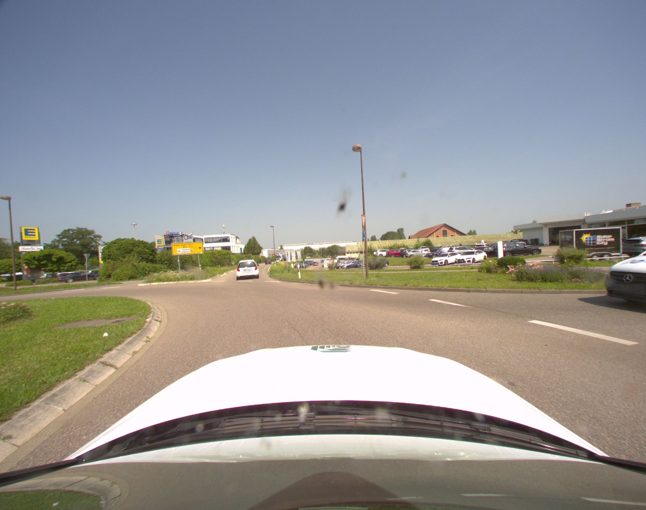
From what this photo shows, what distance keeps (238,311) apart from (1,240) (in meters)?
117

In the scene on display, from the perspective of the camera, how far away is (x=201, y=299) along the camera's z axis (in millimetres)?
10107

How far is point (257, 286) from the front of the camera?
1352cm

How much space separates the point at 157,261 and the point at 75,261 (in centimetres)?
1642

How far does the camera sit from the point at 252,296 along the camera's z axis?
995 centimetres

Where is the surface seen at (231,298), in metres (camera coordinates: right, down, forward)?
(-3.95, 1.82, 9.93)

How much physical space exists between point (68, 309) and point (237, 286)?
7019 mm

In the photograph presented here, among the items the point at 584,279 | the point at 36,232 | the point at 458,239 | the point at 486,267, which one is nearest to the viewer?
the point at 584,279

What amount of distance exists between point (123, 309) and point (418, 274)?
16.6 metres

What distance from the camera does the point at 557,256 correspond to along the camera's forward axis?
17.2 m

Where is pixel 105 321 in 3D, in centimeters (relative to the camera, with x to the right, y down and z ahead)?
(-549, 165, 598)

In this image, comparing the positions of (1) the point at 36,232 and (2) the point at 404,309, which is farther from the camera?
(1) the point at 36,232

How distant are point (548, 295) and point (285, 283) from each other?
11840 mm

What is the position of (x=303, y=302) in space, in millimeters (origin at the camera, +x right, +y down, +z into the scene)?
(-808, 1627, 8078)

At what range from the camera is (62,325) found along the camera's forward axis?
578 cm

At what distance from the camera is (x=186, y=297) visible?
10.8 metres

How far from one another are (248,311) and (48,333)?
403 cm

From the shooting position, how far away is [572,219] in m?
39.8

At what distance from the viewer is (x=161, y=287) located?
17.0m

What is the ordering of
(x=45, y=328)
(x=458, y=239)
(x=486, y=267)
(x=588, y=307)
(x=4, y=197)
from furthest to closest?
(x=458, y=239) → (x=4, y=197) → (x=486, y=267) → (x=588, y=307) → (x=45, y=328)

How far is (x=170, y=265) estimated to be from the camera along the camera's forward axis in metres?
33.9

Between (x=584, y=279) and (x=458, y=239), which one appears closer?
(x=584, y=279)
